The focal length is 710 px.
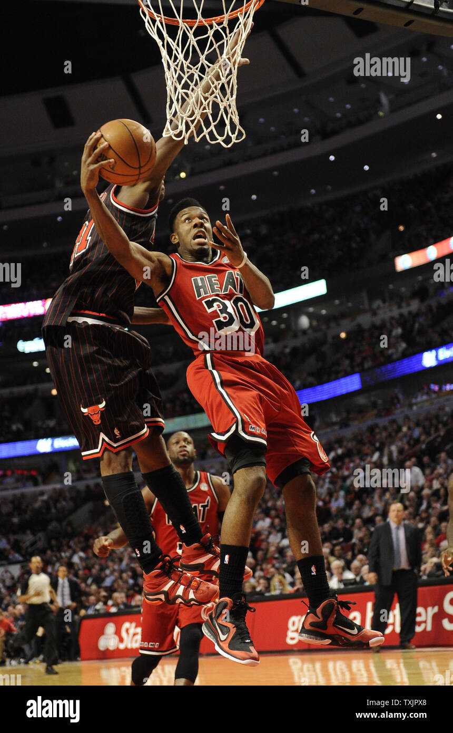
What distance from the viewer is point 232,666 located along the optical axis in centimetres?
940

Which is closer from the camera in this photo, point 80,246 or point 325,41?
point 80,246

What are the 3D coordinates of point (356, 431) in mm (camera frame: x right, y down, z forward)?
(4104, 2031, 22328)

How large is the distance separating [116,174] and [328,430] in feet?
66.9

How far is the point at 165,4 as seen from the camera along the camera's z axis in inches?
603

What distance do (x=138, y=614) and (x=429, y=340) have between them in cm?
1275

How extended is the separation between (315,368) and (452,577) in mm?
16657

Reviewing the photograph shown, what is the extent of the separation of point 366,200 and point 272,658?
20112 mm

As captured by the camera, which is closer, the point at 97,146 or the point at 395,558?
the point at 97,146

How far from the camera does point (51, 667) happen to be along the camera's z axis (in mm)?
10242

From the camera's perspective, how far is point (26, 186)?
29.7 metres

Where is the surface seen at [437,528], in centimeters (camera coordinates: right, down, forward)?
(372, 284, 1247)

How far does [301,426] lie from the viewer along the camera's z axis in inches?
169

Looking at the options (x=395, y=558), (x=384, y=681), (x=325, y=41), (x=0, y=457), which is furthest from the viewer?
(x=0, y=457)

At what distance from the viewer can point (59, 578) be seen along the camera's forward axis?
13.7 meters

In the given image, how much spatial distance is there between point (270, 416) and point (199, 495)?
2229 mm

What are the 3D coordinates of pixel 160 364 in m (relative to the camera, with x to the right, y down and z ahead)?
(-2.63, -0.10, 28.48)

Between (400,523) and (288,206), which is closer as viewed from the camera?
(400,523)

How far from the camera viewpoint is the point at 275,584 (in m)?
12.5

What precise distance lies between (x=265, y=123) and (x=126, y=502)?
2558cm

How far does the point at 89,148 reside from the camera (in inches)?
146

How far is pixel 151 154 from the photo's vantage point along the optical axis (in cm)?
393

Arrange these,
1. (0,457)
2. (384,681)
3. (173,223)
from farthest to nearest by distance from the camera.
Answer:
(0,457) → (384,681) → (173,223)
